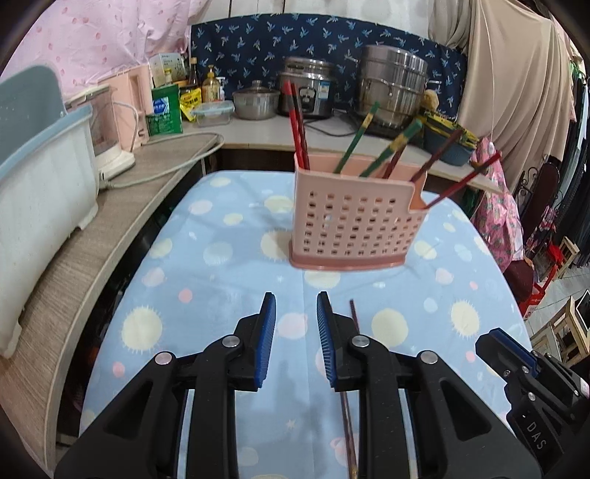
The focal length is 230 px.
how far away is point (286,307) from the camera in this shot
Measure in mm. ~272 millimeters.
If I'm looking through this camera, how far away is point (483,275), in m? ~0.322 meters.
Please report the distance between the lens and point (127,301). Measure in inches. ~9.6 inches.
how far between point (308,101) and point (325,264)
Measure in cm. ~71.1 centimeters.
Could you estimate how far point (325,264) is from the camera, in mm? ~316 millimeters.
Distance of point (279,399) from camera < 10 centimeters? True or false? False.
